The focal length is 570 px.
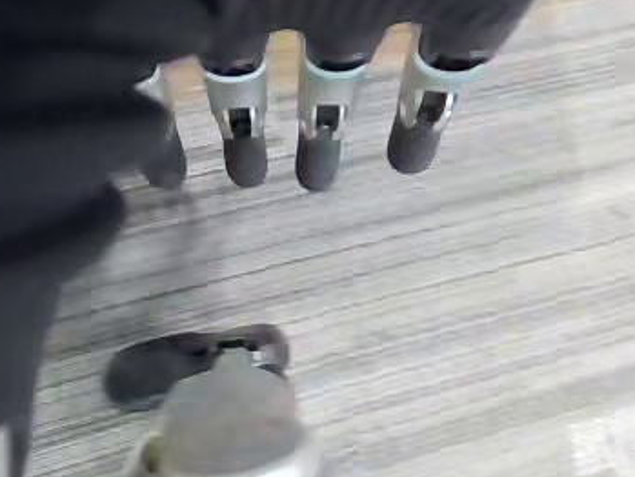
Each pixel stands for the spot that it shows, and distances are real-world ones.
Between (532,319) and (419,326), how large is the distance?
120 mm

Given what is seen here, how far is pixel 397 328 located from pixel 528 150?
238mm

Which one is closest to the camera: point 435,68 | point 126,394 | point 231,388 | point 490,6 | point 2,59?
point 2,59

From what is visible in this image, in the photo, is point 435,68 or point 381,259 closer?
point 435,68

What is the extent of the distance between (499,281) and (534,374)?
103 millimetres

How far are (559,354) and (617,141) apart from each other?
237 mm

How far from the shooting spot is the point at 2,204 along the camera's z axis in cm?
5.8

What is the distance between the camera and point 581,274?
657 millimetres

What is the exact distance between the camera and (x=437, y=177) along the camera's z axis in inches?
25.10

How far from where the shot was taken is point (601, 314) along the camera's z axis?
65.9cm

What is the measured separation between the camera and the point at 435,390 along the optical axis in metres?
0.629

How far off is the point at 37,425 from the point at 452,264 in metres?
0.461

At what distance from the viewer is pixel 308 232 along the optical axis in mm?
612

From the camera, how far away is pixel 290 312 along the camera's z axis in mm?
607

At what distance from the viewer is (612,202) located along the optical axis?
0.665 metres

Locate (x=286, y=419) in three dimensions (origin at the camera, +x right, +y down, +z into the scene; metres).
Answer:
(-0.018, 0.100, 0.319)

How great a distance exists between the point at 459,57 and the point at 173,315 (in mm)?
490

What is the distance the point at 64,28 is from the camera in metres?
0.055

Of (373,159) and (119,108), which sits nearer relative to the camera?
(119,108)

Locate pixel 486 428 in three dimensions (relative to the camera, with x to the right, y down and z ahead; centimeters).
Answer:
(17.3, 19.8, 63.6)

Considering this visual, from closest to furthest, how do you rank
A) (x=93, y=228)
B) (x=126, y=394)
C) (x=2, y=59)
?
(x=2, y=59), (x=93, y=228), (x=126, y=394)

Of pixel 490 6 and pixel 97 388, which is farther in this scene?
pixel 97 388

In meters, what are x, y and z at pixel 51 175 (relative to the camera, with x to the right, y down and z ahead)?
(-0.030, -0.007, 0.062)
